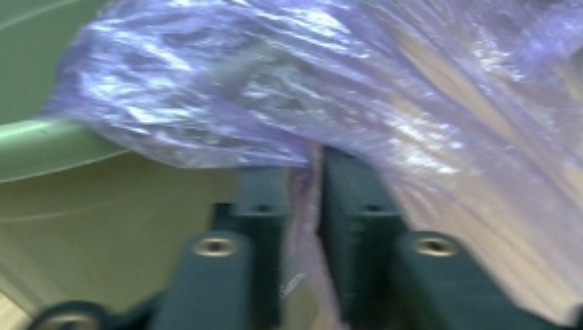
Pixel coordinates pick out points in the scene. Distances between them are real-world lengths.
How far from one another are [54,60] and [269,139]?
215mm

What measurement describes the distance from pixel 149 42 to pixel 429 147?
7.7 centimetres

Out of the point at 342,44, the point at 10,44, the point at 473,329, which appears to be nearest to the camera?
the point at 473,329

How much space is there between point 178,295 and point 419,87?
0.08 metres

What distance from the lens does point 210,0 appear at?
0.385ft

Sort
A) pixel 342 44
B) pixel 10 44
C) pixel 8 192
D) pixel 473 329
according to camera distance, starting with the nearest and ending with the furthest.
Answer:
pixel 473 329, pixel 8 192, pixel 342 44, pixel 10 44

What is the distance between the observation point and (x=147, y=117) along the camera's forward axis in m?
0.10

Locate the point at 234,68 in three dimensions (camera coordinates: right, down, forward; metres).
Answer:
(-0.015, -0.024, 0.108)

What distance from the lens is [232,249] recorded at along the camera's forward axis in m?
0.07

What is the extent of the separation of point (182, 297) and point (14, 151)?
0.198 feet

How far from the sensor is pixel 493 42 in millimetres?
134

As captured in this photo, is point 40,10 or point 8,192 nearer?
point 8,192

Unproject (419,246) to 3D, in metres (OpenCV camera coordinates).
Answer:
(0.022, 0.014, 0.075)

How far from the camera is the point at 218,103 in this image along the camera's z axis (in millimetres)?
102

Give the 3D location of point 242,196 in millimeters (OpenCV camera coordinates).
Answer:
(-10, 6, 85)

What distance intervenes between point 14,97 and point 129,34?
174 mm

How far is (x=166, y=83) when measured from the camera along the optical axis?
103 mm

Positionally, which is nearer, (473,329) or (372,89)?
(473,329)

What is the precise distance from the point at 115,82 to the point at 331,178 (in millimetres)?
56

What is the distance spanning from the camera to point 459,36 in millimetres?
132

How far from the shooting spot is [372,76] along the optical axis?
0.11 meters

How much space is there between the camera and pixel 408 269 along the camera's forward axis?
70mm

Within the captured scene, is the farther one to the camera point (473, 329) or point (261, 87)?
point (261, 87)
